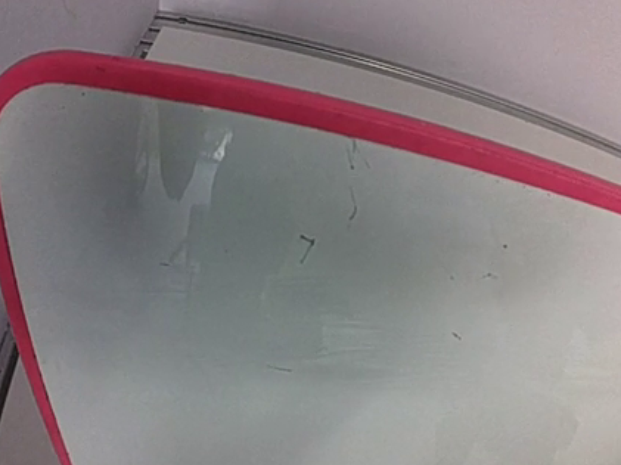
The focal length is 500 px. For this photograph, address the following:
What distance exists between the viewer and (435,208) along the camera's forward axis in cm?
11.3

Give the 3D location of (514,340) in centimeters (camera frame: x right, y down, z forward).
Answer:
(6.4, 3.3, 14.7)

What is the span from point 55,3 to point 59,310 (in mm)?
278

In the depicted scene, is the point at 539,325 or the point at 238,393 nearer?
the point at 539,325

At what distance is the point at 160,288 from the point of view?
13.1cm

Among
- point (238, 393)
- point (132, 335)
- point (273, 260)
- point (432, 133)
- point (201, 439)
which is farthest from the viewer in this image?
point (201, 439)

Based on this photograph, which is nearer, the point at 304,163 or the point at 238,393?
the point at 304,163

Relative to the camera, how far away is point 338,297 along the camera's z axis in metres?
0.133

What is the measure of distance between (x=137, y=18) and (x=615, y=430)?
0.575 metres

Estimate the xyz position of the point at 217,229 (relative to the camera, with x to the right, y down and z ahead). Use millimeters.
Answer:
(-22, -1, 118)

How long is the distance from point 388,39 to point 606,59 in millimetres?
304

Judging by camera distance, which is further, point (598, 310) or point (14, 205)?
point (598, 310)

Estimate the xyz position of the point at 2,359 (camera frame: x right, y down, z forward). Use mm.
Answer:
(-231, 93, 319)

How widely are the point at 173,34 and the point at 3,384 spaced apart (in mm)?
417

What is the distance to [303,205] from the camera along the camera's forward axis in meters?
0.113

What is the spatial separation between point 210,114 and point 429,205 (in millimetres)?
52

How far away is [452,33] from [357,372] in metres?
0.551

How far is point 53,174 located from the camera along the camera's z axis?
105 mm

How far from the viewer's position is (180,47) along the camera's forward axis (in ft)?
1.736

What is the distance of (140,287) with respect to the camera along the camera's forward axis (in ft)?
0.427

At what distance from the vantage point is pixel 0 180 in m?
0.106

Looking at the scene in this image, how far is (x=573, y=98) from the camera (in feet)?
2.096

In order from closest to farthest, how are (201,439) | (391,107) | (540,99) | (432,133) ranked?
(432,133)
(201,439)
(391,107)
(540,99)
